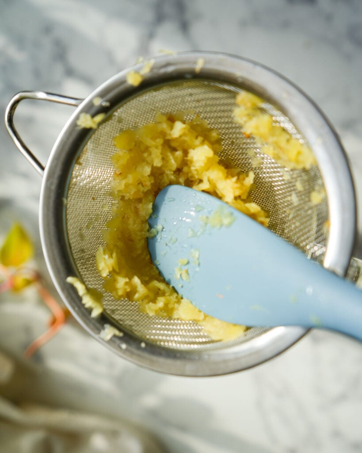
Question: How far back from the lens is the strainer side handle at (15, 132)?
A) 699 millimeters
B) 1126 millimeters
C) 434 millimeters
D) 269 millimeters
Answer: D

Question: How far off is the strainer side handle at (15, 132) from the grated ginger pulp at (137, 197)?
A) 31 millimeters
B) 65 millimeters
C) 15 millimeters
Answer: B

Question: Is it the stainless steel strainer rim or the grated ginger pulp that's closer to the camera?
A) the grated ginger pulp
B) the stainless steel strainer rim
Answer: B

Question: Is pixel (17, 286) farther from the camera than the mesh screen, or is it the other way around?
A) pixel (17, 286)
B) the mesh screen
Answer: A

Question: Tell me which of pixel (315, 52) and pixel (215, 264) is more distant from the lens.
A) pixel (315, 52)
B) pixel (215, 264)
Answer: A

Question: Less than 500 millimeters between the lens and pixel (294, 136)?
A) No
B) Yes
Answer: B

